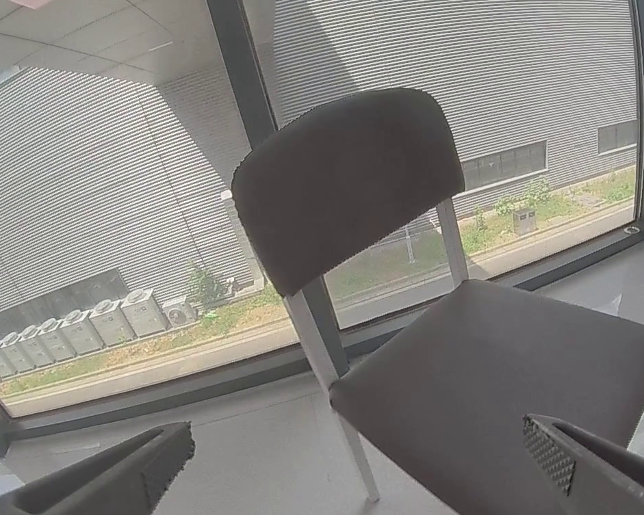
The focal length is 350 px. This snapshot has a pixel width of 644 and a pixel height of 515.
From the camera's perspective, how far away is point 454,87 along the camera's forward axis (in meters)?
0.941

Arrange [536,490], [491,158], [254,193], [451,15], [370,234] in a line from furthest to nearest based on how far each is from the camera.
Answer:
[491,158]
[451,15]
[370,234]
[254,193]
[536,490]

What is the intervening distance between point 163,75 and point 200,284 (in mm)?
570

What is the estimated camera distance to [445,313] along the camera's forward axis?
56.9 cm

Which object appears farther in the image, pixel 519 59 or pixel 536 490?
pixel 519 59

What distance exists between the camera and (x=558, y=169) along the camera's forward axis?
1.098m

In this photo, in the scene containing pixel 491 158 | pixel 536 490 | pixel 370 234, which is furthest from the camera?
pixel 491 158

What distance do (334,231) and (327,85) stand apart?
587 millimetres

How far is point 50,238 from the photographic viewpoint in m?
0.877

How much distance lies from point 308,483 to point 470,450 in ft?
1.895

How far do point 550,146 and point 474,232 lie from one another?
0.417 m

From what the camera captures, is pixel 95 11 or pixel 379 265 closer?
pixel 95 11

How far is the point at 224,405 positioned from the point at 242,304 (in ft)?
1.090

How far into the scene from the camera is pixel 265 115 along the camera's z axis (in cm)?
74.7

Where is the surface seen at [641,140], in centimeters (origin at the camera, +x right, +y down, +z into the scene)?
(131.6, -48.4, 109.0)

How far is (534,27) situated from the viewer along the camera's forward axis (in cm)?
89.4

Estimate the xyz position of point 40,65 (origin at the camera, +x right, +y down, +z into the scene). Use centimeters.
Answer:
(-68.0, -45.2, 65.0)

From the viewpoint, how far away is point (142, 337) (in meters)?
1.048

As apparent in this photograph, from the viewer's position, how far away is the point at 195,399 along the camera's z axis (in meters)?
1.077

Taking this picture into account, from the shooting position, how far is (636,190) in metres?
1.191

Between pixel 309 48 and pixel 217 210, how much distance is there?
48.8 cm

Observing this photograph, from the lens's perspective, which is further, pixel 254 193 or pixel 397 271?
pixel 397 271

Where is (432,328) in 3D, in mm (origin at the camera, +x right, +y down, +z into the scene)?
(176, 114, 545)
